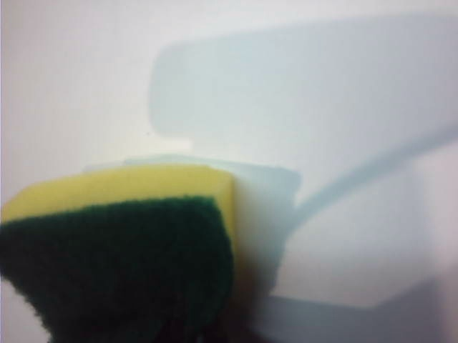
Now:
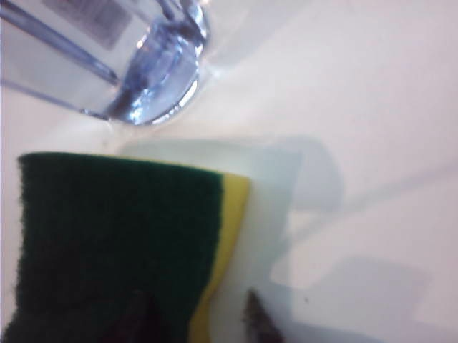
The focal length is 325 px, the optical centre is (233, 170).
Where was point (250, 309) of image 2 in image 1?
moved
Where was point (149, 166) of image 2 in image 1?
moved
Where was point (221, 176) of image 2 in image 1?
moved
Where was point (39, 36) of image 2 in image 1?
out of view
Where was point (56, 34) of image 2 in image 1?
out of view
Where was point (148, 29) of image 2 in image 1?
out of view
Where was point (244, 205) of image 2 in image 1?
moved
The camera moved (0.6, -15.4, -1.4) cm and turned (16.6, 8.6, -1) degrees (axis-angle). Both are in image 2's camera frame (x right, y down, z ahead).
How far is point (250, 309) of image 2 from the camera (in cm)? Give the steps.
In image 1: it moved, so can't triangulate
Depth: about 8.8 cm
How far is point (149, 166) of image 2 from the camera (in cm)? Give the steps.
In image 1: it moved, so can't triangulate
Depth: about 10.2 cm
